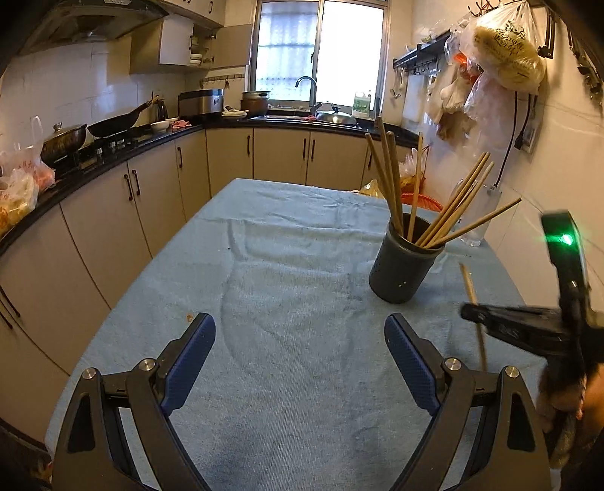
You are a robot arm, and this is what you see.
So how far away from us is the blue cloth-covered table at <283, 340> in this picture? In cm, please. Format: JSON
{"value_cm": 24.4}
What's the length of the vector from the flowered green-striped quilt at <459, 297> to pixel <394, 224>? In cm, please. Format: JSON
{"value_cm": null}
Compared to pixel <399, 399>, how much farther from the lens is pixel <306, 287>? In cm, please. Format: JSON
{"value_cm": 12.2}
Locate the dark grey utensil cup and estimate the distance from the camera (cm). Format: JSON
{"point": [406, 264], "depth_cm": 25.9}
